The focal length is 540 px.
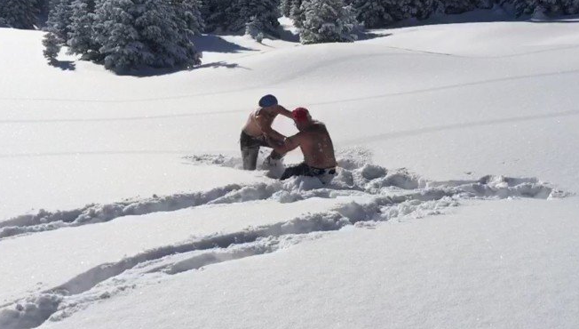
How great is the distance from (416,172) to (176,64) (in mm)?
16696

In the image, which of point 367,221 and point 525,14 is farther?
point 525,14

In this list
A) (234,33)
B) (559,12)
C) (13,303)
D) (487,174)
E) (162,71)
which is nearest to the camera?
(13,303)

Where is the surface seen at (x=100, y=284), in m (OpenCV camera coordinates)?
(-1.16, 0.73, 3.32)

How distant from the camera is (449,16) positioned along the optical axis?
3381 cm

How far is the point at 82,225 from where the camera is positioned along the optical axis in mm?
4469

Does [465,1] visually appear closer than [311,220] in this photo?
No

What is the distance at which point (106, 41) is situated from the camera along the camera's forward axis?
1853 cm

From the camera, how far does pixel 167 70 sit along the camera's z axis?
63.6ft

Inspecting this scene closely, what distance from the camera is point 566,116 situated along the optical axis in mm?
6964

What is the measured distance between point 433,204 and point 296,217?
1.23 metres

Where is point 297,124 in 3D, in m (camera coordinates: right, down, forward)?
(0.09, -0.42, 5.64)

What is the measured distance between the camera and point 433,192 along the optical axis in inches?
195

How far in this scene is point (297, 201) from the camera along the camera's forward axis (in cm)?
487

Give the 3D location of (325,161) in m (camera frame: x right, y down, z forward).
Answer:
(0.36, -0.03, 5.42)

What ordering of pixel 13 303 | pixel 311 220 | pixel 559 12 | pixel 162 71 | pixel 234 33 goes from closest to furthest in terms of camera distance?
pixel 13 303
pixel 311 220
pixel 162 71
pixel 559 12
pixel 234 33

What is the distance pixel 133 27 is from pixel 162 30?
109 cm

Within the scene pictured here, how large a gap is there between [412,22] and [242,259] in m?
32.4

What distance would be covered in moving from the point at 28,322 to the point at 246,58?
12.3 m

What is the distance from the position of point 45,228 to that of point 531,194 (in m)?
4.18

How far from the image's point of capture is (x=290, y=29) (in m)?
35.5

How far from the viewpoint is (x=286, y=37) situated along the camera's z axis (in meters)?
33.5

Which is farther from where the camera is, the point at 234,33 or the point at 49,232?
the point at 234,33
